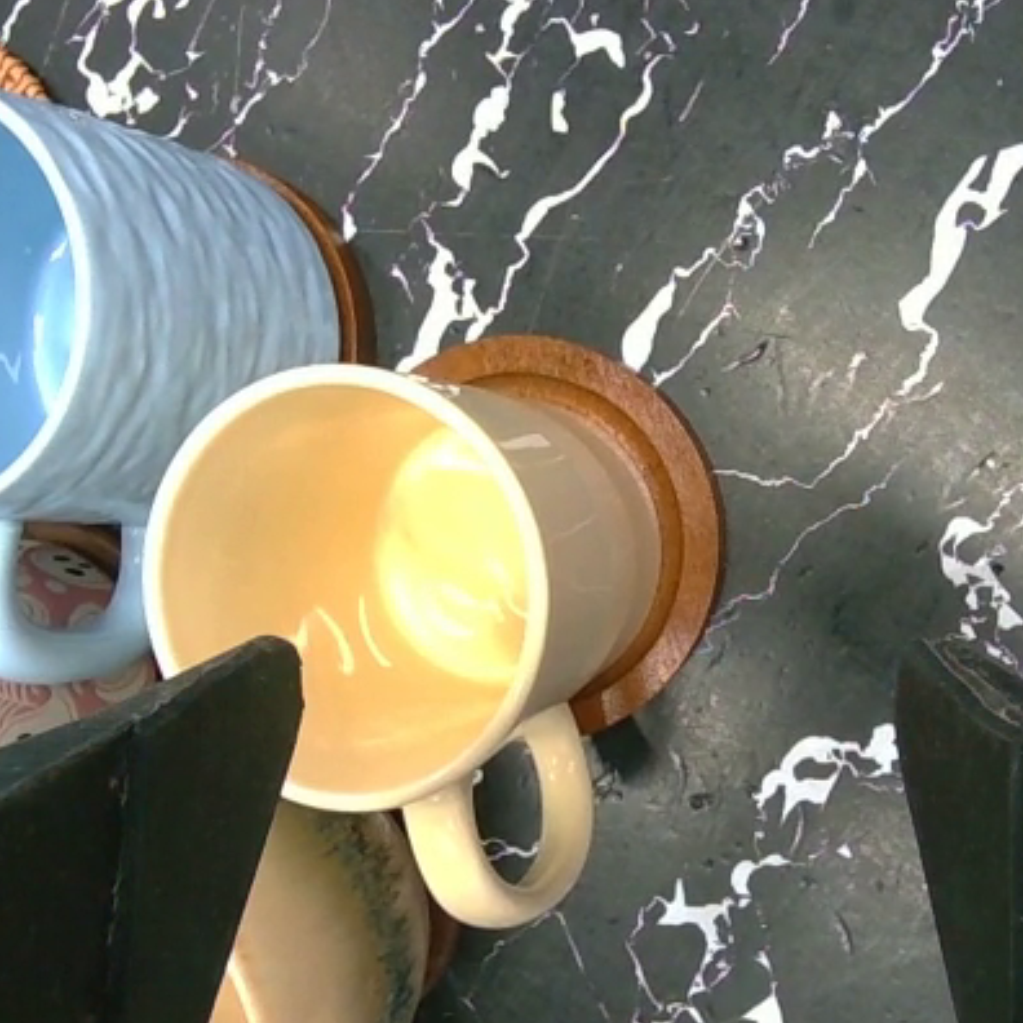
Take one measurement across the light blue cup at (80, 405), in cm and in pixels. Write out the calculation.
Physical size ≈ 12.8 cm
Edge pixels: (80, 114), (80, 678)
Apparent size = 678 − 114 = 564 px
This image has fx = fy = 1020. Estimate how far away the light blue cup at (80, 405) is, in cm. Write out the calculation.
Distance = focal length × physical size / apparent size = 1020 × 12.8 / 564 = 23.1 cm
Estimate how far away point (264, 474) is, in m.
0.20
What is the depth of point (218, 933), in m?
0.12
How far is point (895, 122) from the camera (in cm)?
25.6
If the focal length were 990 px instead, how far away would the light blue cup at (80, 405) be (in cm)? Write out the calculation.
Distance = focal length × physical size / apparent size = 990 × 12.8 / 564 = 22.5 cm
